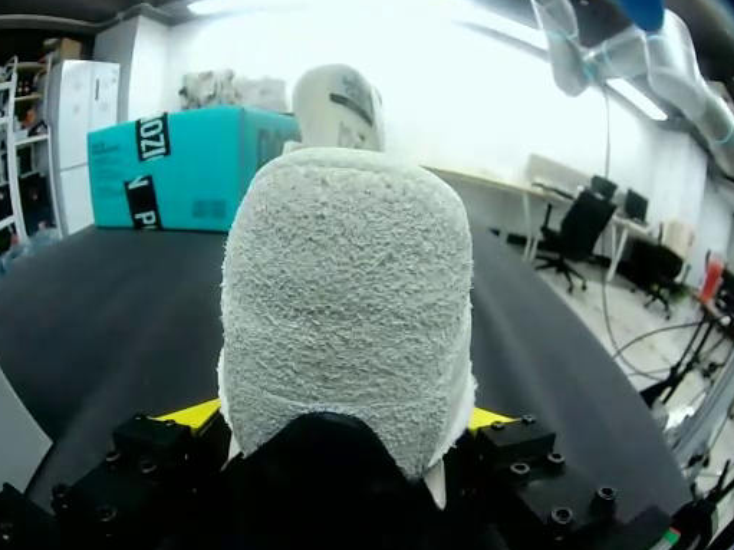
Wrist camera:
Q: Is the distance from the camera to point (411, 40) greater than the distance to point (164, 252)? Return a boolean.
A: true
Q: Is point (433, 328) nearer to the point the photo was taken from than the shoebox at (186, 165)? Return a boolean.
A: true
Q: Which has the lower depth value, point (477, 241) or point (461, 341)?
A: point (461, 341)
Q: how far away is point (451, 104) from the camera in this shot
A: 106 inches
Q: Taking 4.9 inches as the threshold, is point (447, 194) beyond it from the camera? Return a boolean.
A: false
